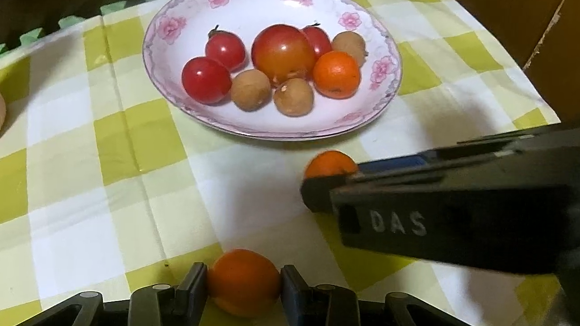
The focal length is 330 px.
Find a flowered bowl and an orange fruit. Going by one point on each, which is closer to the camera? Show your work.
Flowered bowl: pixel (250, 4), depth ≈ 25.3 cm
Orange fruit: pixel (243, 279), depth ≈ 13.5 cm
Compare the depths: 13.5 < 25.3
Closer: orange fruit
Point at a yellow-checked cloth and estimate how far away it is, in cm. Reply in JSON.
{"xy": [102, 189], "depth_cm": 19.0}
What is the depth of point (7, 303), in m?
0.152
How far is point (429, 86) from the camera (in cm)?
23.9
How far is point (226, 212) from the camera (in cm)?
18.7
